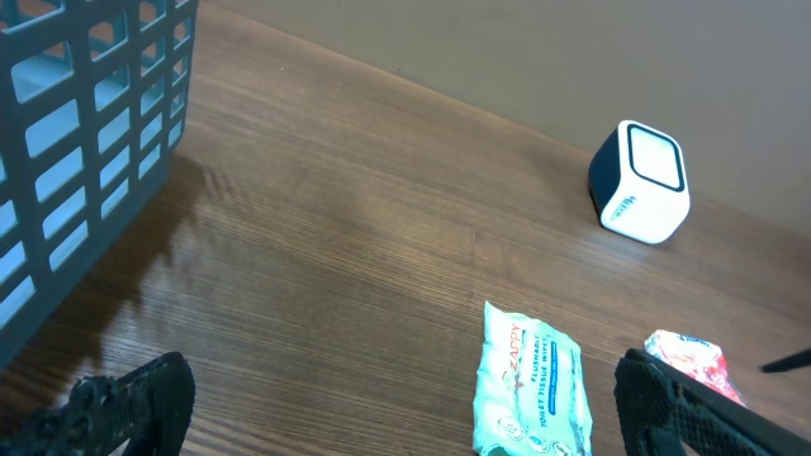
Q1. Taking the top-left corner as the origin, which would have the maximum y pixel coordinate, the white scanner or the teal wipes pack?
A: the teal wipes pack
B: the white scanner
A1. A

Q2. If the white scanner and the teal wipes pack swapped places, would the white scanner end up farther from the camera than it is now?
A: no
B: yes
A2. A

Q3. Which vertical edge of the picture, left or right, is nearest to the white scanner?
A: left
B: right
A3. B

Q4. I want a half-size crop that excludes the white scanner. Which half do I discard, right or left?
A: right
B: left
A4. A

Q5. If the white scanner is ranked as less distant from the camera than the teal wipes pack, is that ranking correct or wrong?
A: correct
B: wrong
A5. B

